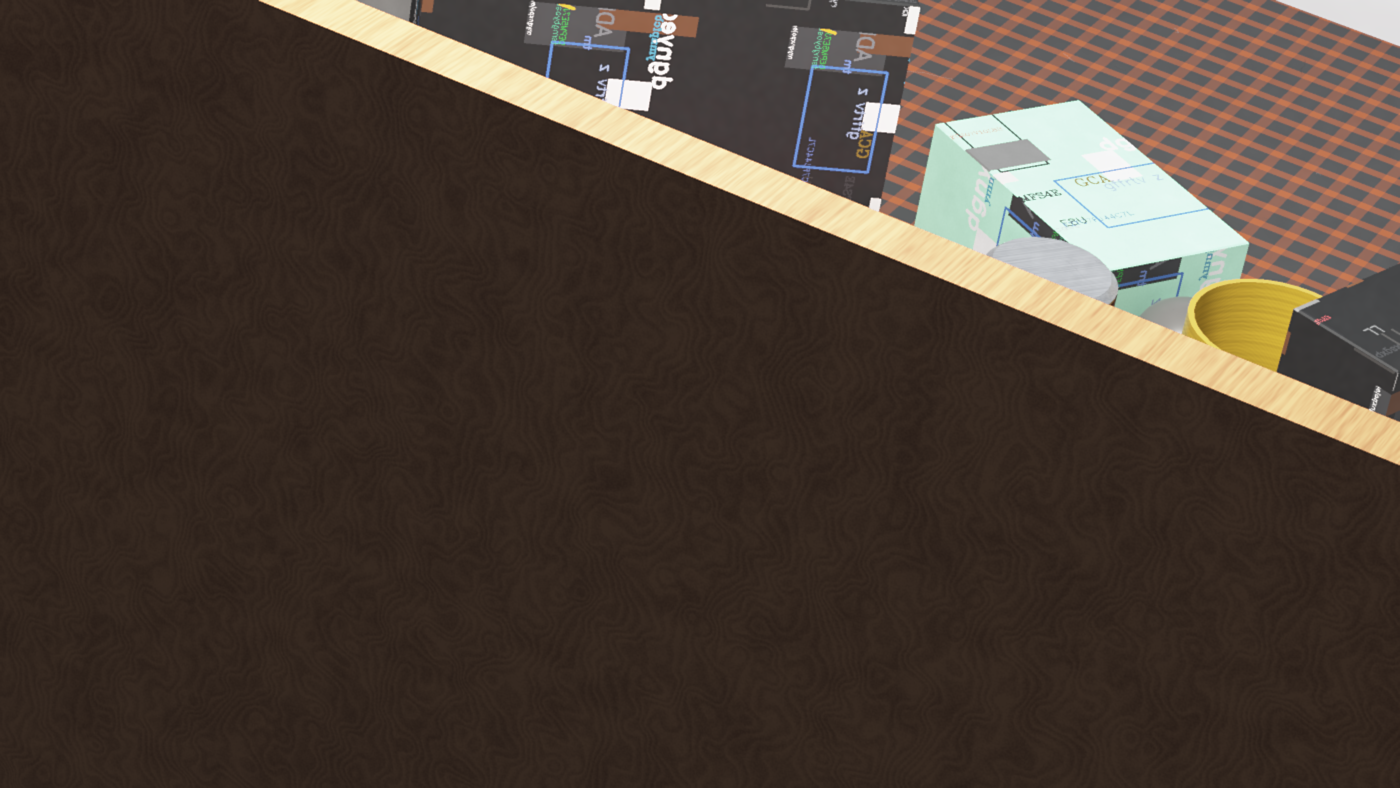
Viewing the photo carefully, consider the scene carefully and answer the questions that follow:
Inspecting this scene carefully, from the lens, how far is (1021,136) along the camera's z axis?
2172 mm

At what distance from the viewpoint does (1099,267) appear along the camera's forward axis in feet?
6.42

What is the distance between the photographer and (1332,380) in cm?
180.5

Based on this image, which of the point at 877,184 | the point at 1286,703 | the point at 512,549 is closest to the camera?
the point at 1286,703

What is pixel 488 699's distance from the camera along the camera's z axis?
125.7 centimetres

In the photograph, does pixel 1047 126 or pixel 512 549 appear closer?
pixel 512 549

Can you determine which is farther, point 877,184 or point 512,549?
point 877,184

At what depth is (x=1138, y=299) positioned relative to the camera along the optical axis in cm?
209.2

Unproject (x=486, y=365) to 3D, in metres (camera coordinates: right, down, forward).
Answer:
(-0.063, -0.008, 1.201)

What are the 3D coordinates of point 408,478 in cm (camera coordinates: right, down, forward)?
(-8.8, 2.6, 123.5)

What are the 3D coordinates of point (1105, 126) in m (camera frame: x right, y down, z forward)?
(0.218, -0.144, 2.196)

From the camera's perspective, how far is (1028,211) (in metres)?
2.11

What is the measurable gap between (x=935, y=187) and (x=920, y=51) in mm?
221

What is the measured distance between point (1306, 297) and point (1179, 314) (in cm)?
7.3

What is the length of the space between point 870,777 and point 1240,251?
96.3cm

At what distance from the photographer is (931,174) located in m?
2.18

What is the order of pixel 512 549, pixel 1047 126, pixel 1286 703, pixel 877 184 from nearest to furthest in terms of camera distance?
pixel 1286 703 → pixel 512 549 → pixel 877 184 → pixel 1047 126

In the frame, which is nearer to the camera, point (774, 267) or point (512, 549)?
point (774, 267)

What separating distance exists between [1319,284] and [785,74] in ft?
1.82

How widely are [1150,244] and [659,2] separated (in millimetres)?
444

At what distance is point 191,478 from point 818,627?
0.22 meters

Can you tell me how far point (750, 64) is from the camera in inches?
69.26

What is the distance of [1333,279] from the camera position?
223.0 cm
